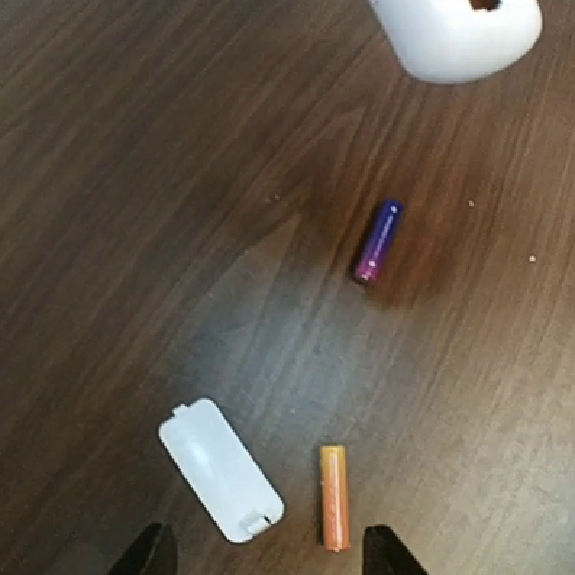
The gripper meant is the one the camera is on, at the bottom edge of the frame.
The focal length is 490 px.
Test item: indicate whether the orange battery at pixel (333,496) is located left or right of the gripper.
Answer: right
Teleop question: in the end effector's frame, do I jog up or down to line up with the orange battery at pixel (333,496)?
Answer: down
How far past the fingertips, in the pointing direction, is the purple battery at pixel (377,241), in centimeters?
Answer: 14.7 cm
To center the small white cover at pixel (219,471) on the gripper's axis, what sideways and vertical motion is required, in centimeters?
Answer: left: 2.0 cm; down: 5.9 cm
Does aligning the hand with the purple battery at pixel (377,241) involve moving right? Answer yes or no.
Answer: yes
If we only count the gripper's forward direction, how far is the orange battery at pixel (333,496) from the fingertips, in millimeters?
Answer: 70 mm
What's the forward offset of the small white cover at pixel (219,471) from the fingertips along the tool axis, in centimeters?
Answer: 8.3 cm
